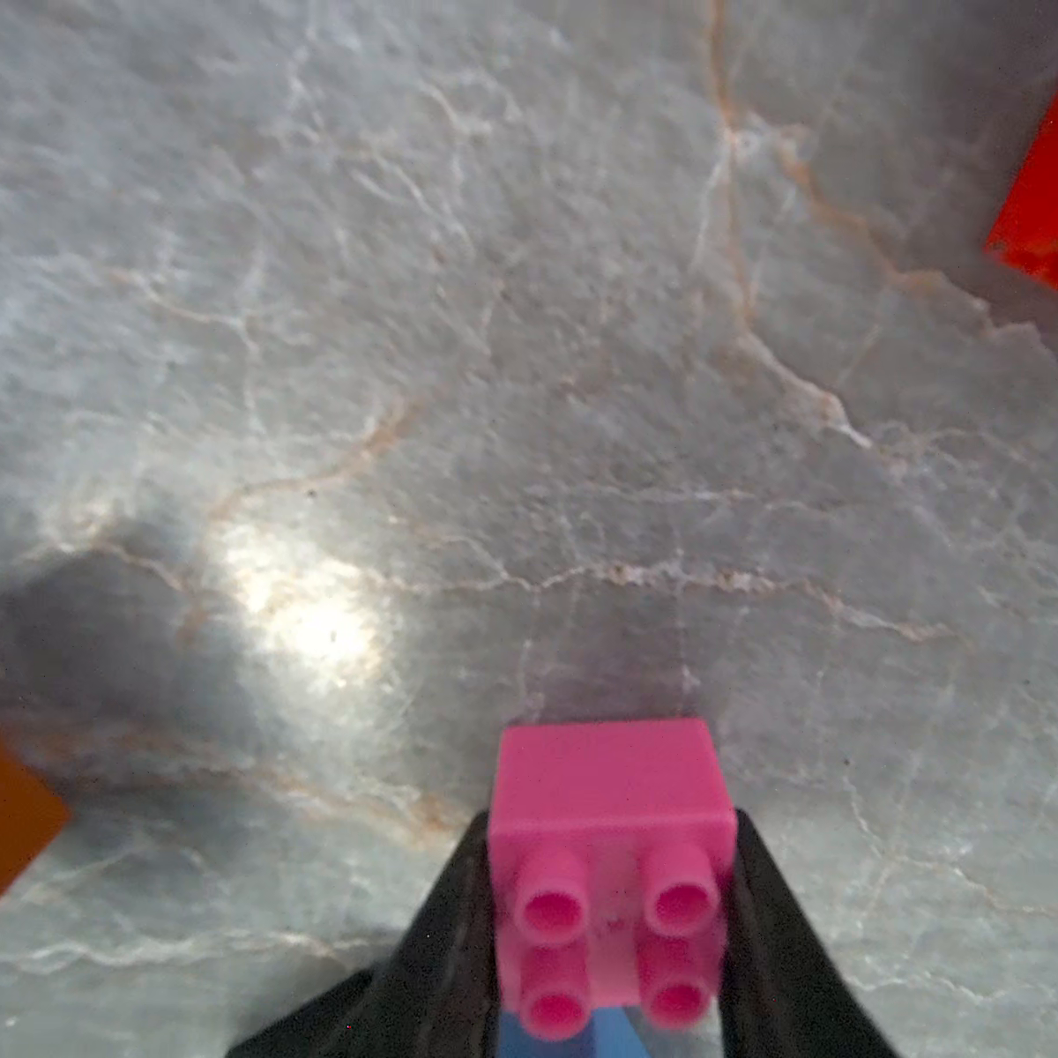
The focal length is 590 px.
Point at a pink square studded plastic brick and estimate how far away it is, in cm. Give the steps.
Location: (612, 831)
Opposite edges: (493, 885), (730, 874)
Apparent size = sqrt((730 - 493)**2 + (885 - 874)**2) = 237 px
Real size ~ 3.1 cm
Distance from the camera = focal length * real size / apparent size = 590 * 3.1 / 237 = 7.7 cm
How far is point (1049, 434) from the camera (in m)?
0.085
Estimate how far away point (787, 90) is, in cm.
6.8
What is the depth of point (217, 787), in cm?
8.9
